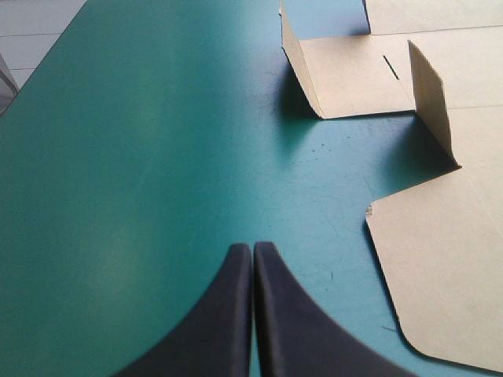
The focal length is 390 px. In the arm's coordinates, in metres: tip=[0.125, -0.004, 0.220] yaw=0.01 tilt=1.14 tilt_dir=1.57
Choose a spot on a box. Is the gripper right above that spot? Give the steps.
Box: at (448, 266)
Where the gripper would land: below the image
Error right in the image ≈ 0.148 m
Error up in the image ≈ 0.089 m
Image right, in the arm's axes = (cos(yaw), sin(yaw)) = (cos(0.01), sin(0.01)) = (1.000, 0.010)
Image up, in the arm's axes = (-sin(yaw), cos(yaw)) = (-0.010, 1.000)
Move = error right × image right + error up × image up = 0.148 × (1.000, 0.010) + 0.089 × (-0.010, 1.000) = (0.147, 0.090) m
Goal = tip + move = (0.125, -0.004) + (0.147, 0.090) = (0.272, 0.086) m
Length of the move = √(0.147² + 0.090²) = 0.172 m
Lined up (within 0.02 m)? 0.172 ≥ 0.02, so no
